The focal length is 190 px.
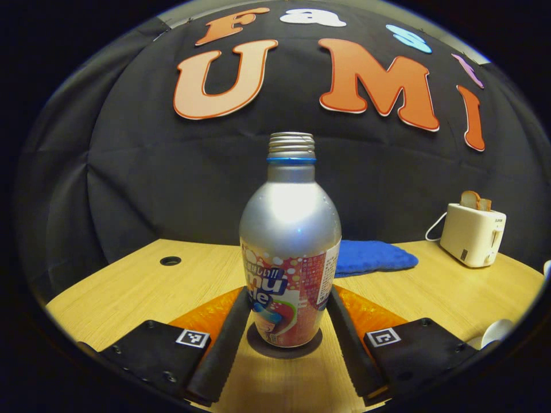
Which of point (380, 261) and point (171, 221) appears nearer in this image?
point (380, 261)

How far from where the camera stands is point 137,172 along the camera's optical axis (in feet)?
1.364

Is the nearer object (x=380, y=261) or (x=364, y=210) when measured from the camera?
(x=380, y=261)

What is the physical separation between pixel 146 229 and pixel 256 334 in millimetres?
511

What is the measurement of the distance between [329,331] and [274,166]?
236mm

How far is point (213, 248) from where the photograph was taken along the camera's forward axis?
46.2 cm

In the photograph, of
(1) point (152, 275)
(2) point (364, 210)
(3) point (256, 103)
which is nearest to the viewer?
(1) point (152, 275)

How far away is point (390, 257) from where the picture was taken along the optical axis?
335 millimetres

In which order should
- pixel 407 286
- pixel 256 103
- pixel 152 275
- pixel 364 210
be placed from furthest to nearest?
1. pixel 364 210
2. pixel 256 103
3. pixel 152 275
4. pixel 407 286

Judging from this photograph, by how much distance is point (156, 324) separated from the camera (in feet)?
0.229

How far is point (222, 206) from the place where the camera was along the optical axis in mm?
446

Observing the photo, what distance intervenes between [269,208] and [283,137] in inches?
1.84

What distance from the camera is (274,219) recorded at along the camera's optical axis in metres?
0.096

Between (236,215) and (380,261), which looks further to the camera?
(236,215)

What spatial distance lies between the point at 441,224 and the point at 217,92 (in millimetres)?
788

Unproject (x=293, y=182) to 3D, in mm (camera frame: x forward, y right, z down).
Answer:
(102, 10, -15)

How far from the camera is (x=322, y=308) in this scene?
12.1 cm

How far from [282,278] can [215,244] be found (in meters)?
0.433

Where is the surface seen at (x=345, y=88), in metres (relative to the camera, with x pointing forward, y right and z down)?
(0.326, 0.161, -0.320)

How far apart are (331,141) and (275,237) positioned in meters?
0.364

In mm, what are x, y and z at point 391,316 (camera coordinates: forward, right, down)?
(81, 75, 82)

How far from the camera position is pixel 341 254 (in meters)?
0.363

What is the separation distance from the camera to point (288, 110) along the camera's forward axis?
36.0 cm
